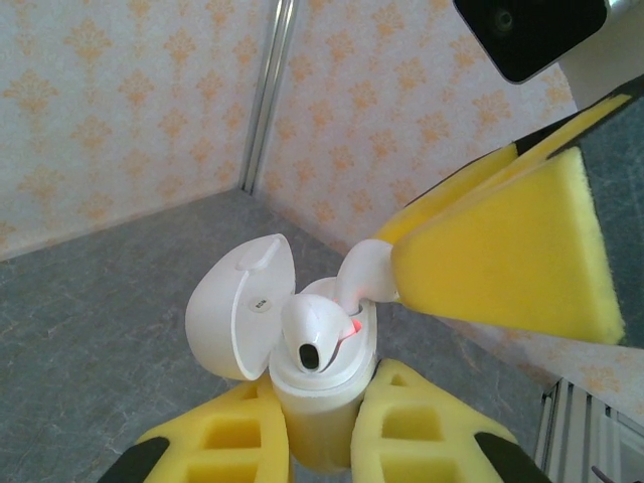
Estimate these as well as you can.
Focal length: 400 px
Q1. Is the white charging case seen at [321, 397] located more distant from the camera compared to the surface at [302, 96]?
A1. no

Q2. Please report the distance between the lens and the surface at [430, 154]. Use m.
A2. 0.674

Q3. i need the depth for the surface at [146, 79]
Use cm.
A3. 59.4

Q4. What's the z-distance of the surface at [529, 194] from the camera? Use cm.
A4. 7.0

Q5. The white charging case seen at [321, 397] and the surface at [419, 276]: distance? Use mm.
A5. 31

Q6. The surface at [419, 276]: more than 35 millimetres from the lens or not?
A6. yes

